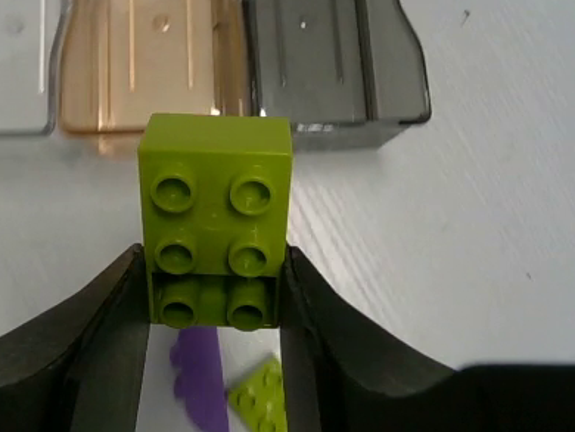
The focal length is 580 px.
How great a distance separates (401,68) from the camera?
11.05 inches

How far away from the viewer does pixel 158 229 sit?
12.9 cm

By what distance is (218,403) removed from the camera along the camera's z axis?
0.880 ft

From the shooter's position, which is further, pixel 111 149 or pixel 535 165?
pixel 535 165

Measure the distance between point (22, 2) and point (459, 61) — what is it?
251 mm

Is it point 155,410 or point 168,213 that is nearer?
point 168,213

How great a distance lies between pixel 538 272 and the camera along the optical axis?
33.0 cm

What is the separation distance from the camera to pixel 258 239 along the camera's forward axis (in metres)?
0.131

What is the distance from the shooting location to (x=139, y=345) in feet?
0.410

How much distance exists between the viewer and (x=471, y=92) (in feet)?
1.104

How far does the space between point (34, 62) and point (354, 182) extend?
0.618 feet

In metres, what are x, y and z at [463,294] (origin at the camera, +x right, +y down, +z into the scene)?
(0.095, 0.042, 0.323)

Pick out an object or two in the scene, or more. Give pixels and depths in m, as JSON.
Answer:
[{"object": "lime lego", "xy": [217, 220], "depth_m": 0.128}]

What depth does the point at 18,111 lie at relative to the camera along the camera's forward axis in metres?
0.301

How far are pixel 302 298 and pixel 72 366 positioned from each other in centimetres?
4.5

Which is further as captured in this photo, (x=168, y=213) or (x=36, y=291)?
(x=36, y=291)

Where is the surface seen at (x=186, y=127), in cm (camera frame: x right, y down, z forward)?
(-2.2, -1.9, 12.5)
